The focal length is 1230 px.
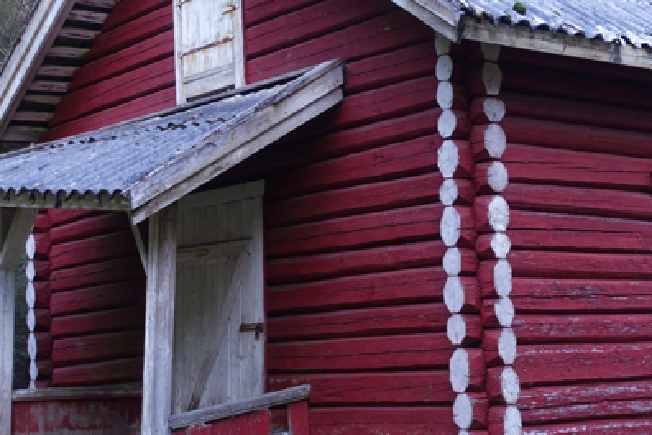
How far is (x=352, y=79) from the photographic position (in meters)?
8.84

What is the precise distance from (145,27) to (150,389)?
171 inches

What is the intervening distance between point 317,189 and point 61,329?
14.4 feet

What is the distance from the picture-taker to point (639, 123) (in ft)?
28.7

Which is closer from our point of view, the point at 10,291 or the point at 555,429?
the point at 555,429

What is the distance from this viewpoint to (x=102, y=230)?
1192 cm

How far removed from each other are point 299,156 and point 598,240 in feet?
7.65

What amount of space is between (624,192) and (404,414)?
222cm

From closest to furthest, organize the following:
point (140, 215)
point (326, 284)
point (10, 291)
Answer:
point (140, 215) < point (326, 284) < point (10, 291)

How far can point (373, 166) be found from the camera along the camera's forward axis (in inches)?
336

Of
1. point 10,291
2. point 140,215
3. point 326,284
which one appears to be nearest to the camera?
point 140,215

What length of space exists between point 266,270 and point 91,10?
3827mm

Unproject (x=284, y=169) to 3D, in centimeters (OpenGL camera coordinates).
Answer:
(-30, 36, -940)

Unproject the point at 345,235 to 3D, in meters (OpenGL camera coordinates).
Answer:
(0.14, -0.13, -8.75)

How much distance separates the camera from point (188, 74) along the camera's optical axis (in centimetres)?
1086

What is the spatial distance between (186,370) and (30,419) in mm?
1569

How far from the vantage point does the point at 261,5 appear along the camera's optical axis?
394 inches

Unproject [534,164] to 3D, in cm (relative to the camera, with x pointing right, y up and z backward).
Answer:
(139, 35, -811)

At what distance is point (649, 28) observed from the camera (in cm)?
840

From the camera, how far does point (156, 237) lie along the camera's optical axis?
8.40m

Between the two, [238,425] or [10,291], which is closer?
[238,425]

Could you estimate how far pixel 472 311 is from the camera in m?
7.80

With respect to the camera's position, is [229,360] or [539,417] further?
[229,360]
